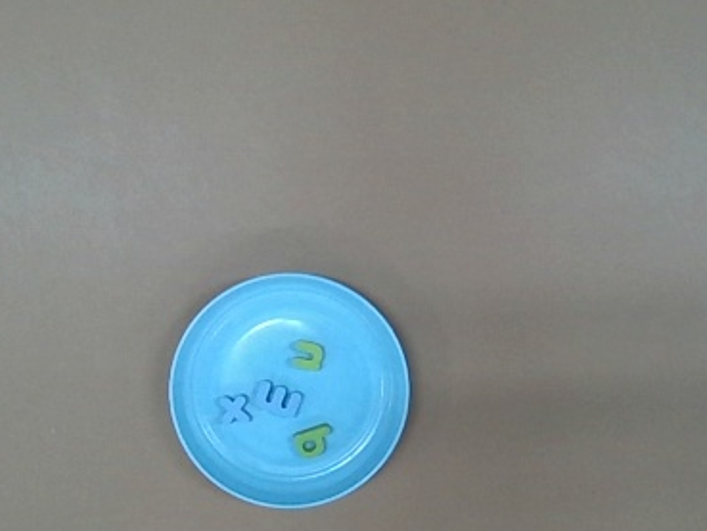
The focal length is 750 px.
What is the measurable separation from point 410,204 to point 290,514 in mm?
291

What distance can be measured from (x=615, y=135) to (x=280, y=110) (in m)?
0.29

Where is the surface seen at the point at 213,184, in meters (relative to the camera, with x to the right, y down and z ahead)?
(-0.118, -0.067, 0.631)

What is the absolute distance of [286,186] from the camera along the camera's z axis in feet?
2.08

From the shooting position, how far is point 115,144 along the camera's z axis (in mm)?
626

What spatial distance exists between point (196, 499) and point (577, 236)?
40.5 cm

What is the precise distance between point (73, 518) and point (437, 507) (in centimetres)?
32.0

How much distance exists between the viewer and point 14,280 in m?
0.62

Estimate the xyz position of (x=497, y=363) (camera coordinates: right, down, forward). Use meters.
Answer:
(0.126, 0.086, 0.650)

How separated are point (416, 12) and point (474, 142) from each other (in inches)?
4.69

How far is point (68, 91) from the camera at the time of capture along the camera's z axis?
622 millimetres

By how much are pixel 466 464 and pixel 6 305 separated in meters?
0.42

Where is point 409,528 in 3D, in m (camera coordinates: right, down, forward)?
(0.050, 0.234, 0.650)

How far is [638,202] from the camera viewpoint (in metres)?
0.65

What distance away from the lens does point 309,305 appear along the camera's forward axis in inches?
24.91

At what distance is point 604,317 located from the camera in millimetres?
654

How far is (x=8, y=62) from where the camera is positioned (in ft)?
2.03

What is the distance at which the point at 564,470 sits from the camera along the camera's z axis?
25.85 inches
